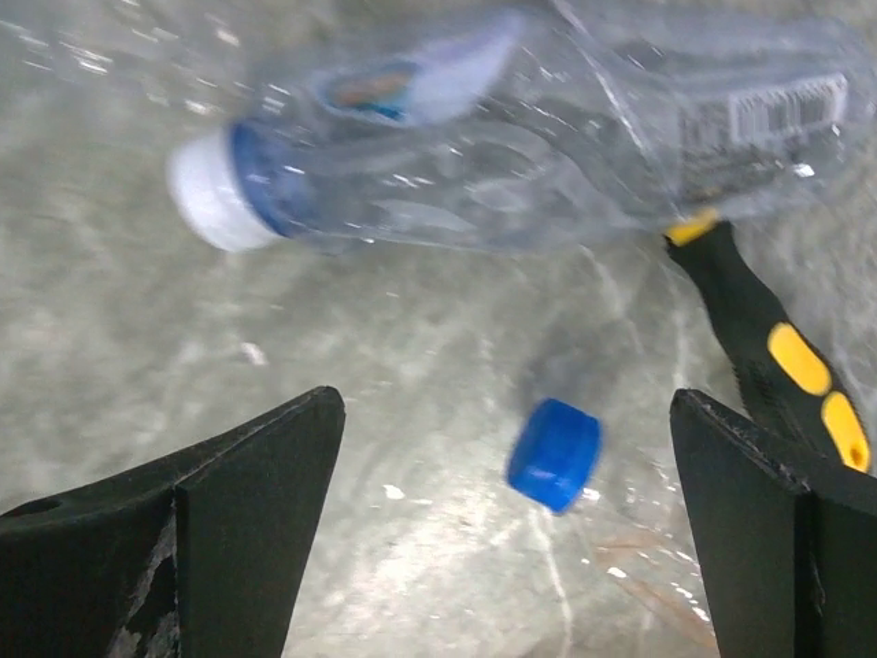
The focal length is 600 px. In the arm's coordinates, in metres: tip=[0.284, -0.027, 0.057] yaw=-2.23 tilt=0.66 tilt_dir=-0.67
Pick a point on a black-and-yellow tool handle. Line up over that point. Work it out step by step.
Black-and-yellow tool handle: at (798, 403)
Going straight down, the gripper lands at: (510, 350)
Error right in the image ≈ 0.086 m
Error up in the image ≈ -0.010 m
Image right, in the arm's axes = (cos(yaw), sin(yaw)) = (cos(-2.23), sin(-2.23)) = (-0.612, -0.790)
Image up, in the arm's axes = (-sin(yaw), cos(yaw)) = (0.790, -0.612)
Move = error right × image right + error up × image up = 0.086 × (-0.612, -0.790) + (-0.010) × (0.790, -0.612) = (-0.061, -0.062) m
New position = tip + move = (0.284, -0.027) + (-0.061, -0.062) = (0.223, -0.089) m
Length of the move = √((-0.061)² + (-0.062)²) = 0.087 m
Already lined up (within 0.02 m)? 0.087 ≥ 0.02, so no
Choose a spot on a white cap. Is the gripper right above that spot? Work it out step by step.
White cap: at (225, 222)
Going straight down, the gripper lands at: (510, 350)
Error right in the image ≈ -0.072 m
Error up in the image ≈ 0.044 m
Image right, in the arm's axes = (cos(yaw), sin(yaw)) = (cos(-2.23), sin(-2.23)) = (-0.612, -0.790)
Image up, in the arm's axes = (-sin(yaw), cos(yaw)) = (0.790, -0.612)
Move = error right × image right + error up × image up = -0.072 × (-0.612, -0.790) + 0.044 × (0.790, -0.612) = (0.079, 0.030) m
New position = tip + move = (0.284, -0.027) + (0.079, 0.030) = (0.363, 0.003) m
Length of the move = √(0.079² + 0.030²) = 0.085 m
Lined up (within 0.02 m)? 0.085 ≥ 0.02, so no
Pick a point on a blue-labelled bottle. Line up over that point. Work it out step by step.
Blue-labelled bottle: at (511, 126)
Going straight down, the gripper lands at: (510, 350)
Error right in the image ≈ 0.001 m
Error up in the image ≈ 0.069 m
Image right, in the arm's axes = (cos(yaw), sin(yaw)) = (cos(-2.23), sin(-2.23)) = (-0.612, -0.790)
Image up, in the arm's axes = (-sin(yaw), cos(yaw)) = (0.790, -0.612)
Move = error right × image right + error up × image up = 0.001 × (-0.612, -0.790) + 0.069 × (0.790, -0.612) = (0.054, -0.043) m
New position = tip + move = (0.284, -0.027) + (0.054, -0.043) = (0.338, -0.070) m
Length of the move = √(0.054² + (-0.043)²) = 0.069 m
Already lined up (within 0.02 m)? 0.069 ≥ 0.02, so no
